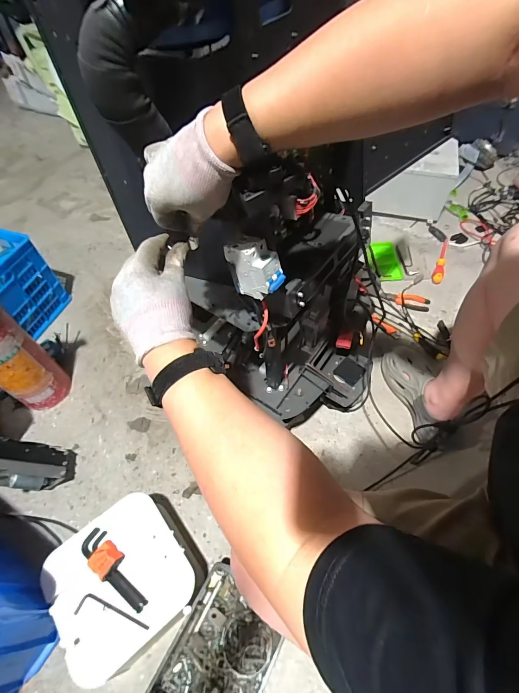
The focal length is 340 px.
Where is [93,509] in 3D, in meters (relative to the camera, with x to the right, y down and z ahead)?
(-0.395, 0.388, 0.816)

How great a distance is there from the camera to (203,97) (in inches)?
16.76

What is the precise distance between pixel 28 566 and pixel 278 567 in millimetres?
733

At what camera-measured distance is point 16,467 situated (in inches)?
29.55

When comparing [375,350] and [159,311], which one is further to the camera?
[375,350]

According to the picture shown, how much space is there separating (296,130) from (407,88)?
9.1 centimetres

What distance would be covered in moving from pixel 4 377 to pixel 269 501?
853 millimetres

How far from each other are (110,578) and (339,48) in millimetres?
841

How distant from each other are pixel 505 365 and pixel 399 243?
2.773 feet

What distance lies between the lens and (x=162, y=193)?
35.0 cm

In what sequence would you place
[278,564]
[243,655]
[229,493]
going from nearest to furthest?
[278,564] → [229,493] → [243,655]

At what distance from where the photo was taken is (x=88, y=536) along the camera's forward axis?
2.247 feet

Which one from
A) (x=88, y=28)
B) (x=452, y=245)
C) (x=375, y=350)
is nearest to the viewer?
(x=88, y=28)

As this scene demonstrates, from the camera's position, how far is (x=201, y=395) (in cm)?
30.5

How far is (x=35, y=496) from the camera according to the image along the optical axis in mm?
844

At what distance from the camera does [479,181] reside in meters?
1.466

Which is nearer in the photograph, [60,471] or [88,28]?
[88,28]

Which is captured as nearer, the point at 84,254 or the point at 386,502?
the point at 386,502

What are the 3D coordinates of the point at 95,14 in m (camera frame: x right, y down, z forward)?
(-0.153, -0.309, 0.319)

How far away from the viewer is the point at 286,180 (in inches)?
13.86

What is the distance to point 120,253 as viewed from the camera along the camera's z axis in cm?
136.5

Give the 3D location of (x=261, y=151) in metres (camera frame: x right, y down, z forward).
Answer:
(0.001, -0.177, 0.311)

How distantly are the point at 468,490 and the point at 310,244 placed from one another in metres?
0.647
